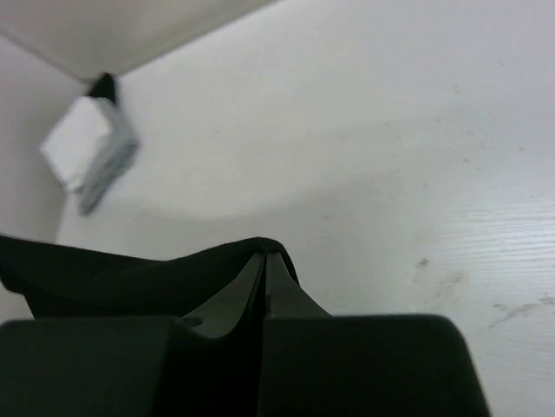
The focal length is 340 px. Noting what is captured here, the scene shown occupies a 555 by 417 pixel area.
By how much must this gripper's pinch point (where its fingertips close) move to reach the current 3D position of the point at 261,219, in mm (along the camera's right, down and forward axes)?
(-18, -9, 296)

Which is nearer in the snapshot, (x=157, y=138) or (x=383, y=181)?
(x=383, y=181)

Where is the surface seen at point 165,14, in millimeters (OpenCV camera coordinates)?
(-212, -367, 629)

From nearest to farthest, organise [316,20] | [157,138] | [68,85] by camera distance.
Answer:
[316,20]
[157,138]
[68,85]

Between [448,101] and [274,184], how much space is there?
222mm

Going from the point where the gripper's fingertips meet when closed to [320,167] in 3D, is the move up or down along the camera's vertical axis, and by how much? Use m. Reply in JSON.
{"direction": "up", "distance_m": 0.073}

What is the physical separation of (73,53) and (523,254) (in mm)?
908

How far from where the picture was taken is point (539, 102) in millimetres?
313

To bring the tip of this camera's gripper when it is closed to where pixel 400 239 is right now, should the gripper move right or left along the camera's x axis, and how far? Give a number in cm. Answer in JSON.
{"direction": "right", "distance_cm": 12.8}

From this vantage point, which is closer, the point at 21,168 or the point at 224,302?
the point at 224,302

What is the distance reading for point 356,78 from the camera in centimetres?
42.7

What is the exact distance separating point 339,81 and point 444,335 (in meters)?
0.45

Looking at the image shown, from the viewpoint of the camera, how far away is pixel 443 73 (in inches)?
14.56

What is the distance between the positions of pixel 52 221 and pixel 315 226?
672 mm

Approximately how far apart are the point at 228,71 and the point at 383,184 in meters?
0.34

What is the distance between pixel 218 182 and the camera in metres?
0.51

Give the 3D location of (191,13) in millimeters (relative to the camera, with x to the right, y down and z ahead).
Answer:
(-161, -364, 621)

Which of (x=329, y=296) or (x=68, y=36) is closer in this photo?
(x=329, y=296)

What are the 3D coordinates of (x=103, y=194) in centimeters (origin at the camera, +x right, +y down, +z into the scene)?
(-34.6, -3.4, 66.8)

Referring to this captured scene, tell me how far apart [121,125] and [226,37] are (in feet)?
0.85

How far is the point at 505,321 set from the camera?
283 millimetres

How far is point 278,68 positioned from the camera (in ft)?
1.66

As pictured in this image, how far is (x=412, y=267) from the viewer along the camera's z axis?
1.092 ft

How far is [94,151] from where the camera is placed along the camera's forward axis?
2.126 feet

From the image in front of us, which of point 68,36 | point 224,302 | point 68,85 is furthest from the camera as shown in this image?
point 68,85

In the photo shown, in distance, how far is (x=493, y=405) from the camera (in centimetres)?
27.2

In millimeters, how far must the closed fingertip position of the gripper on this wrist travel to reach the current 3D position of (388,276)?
229
